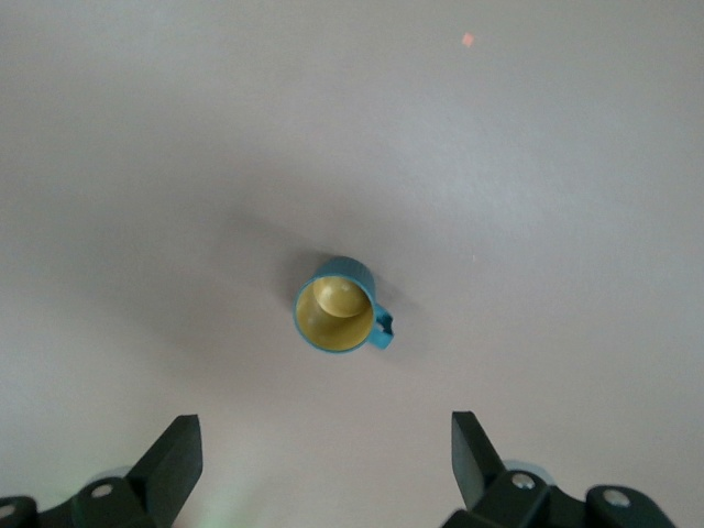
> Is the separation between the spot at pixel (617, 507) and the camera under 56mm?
No
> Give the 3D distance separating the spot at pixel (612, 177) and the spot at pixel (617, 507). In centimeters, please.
44.1
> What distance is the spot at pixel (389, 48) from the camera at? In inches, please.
17.3
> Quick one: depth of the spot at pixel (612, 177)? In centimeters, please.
44.7
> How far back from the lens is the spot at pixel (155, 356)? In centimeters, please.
54.2
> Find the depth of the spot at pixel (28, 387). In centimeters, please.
56.9
